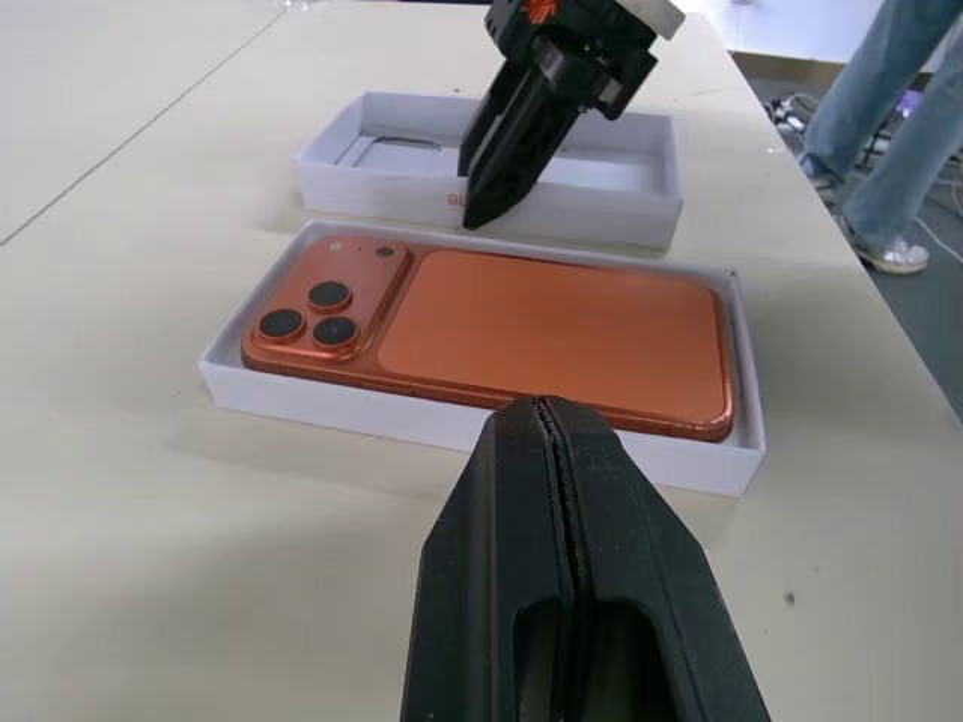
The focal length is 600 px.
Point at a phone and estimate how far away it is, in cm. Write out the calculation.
Pixel: (413, 319)
Endpoints: (275, 293), (728, 364)
Size in the image = sqrt((728 - 275)**2 + (364 - 293)**2) = 459 px
Actual size ~ 14.4 cm
Depth = focal length * actual size / size in the image = 600 * 14.4 / 459 = 18.8 cm
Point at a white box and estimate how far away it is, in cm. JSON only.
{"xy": [724, 467], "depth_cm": 15.9}
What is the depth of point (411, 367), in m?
0.173
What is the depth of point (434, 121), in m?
0.319
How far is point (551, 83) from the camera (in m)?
0.210
